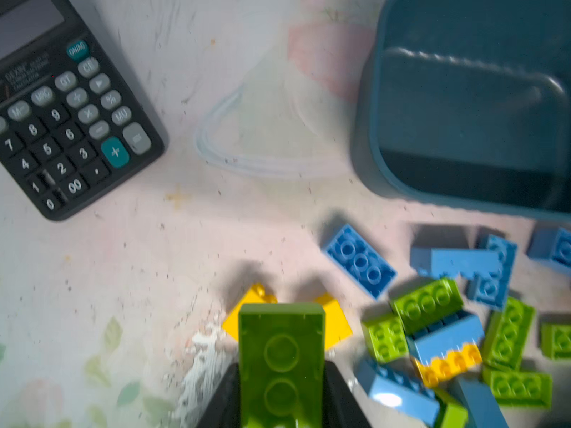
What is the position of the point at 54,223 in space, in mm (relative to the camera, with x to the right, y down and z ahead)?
(-210, 8, 214)

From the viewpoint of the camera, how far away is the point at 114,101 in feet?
0.684

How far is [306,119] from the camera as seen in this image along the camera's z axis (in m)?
0.244

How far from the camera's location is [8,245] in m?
0.209

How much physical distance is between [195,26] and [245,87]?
71 mm

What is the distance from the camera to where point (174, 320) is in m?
0.217

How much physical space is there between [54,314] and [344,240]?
27.2 cm

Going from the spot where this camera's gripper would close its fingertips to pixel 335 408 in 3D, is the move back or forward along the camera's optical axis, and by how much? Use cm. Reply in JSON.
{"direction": "back", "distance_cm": 2.4}

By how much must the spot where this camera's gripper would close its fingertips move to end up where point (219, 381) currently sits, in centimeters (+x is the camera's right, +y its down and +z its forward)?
(-6.0, 9.0, 12.7)

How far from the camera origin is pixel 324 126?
0.245m

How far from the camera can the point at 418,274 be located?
24.3 centimetres

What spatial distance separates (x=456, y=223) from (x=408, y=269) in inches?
2.66

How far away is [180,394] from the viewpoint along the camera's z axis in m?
0.213

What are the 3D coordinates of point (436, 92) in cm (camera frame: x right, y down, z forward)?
(15.2, -11.3, 25.5)

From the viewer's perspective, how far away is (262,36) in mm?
247

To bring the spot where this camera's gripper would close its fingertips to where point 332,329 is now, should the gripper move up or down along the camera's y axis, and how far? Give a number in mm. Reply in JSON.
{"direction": "down", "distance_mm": 35}

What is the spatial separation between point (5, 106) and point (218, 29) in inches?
7.41

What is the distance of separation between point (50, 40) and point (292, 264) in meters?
0.266

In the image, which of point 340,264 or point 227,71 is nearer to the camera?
point 340,264

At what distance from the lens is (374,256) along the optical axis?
22.5 centimetres

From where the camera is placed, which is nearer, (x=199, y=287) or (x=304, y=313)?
(x=304, y=313)

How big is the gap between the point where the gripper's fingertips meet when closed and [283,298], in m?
0.140

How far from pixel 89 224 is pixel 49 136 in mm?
74

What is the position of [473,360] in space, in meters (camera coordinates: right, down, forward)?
(0.184, 0.134, 0.230)

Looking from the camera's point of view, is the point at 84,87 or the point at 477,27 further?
the point at 477,27
